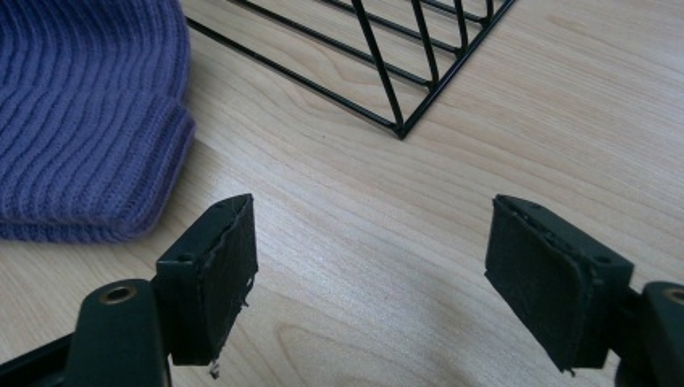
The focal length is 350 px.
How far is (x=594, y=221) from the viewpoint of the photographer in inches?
5.61

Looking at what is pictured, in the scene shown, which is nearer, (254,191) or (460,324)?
(460,324)

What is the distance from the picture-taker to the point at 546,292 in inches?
2.92

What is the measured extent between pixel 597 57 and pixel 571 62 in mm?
15

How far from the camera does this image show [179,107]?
0.510ft

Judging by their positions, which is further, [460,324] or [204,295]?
[460,324]

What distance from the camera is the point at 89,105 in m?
0.162

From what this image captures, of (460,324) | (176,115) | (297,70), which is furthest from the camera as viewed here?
(297,70)

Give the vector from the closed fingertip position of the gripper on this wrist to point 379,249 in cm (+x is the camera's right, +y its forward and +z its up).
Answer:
(0.7, 2.9, -1.6)

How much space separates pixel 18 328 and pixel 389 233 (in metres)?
0.148

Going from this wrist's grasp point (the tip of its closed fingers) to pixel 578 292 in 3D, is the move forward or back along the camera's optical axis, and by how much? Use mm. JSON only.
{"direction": "back", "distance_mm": 48}

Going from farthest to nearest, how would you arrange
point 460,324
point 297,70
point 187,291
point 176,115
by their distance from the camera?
point 297,70, point 176,115, point 460,324, point 187,291

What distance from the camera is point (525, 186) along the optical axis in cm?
15.1

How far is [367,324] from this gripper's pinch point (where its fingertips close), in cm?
4.4

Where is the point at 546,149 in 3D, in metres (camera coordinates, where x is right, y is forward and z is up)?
(0.094, 0.160, 0.020)

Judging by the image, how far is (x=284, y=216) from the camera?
0.150 meters

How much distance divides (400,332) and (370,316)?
0.040 ft

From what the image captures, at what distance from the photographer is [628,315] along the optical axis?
6.1 cm

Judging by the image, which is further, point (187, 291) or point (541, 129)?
point (541, 129)

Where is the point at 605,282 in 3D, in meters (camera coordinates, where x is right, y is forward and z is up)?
(0.047, 0.062, -0.016)

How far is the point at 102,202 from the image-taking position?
0.131 meters

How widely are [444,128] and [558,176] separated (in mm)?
54

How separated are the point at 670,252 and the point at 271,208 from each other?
159 millimetres

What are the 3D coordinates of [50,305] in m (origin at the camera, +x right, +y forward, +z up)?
(-0.114, 0.137, -0.044)

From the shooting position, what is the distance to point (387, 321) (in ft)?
0.419

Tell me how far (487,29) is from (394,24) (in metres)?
0.053

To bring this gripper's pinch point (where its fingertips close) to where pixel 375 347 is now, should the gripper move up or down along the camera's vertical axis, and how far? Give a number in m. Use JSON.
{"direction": "down", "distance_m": 0.048}
